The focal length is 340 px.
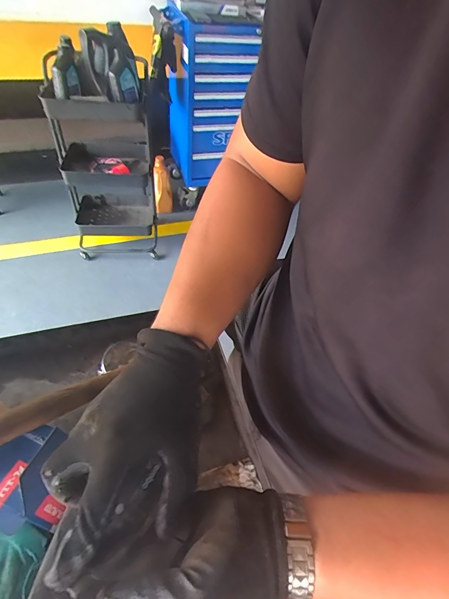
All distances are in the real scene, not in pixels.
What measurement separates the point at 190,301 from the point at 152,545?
0.189 meters

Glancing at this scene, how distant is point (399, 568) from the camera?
0.221 m

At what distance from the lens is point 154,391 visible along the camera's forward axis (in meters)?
0.264

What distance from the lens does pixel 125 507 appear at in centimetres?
25.8

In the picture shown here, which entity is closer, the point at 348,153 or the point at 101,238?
the point at 348,153

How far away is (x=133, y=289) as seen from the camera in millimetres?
1836

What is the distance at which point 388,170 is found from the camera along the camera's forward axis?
7.09 inches

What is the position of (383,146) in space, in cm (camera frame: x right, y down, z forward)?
(8.5, -8.2, 17.9)

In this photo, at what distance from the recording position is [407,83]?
0.530 feet

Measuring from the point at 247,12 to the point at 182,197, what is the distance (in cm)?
91.5

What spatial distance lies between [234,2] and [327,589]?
1.883 m

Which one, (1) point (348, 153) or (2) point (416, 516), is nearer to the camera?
(1) point (348, 153)

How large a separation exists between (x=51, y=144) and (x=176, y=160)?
69.8cm

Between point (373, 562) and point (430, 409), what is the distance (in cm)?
11.0

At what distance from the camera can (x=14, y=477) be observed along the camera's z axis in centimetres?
33.4

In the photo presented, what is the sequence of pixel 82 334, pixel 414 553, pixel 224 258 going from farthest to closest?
pixel 82 334 > pixel 224 258 > pixel 414 553

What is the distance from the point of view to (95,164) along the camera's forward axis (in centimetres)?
157.5

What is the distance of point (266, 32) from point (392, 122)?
0.459 ft

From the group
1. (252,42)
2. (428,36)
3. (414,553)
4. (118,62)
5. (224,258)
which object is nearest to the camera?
(428,36)

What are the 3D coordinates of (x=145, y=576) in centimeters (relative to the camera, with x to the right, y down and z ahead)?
(-5.3, 18.4, 22.3)

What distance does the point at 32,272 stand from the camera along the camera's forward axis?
166.9 cm

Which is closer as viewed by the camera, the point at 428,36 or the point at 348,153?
the point at 428,36

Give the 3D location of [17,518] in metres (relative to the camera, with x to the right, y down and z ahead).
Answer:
(-0.193, 0.203, 0.312)
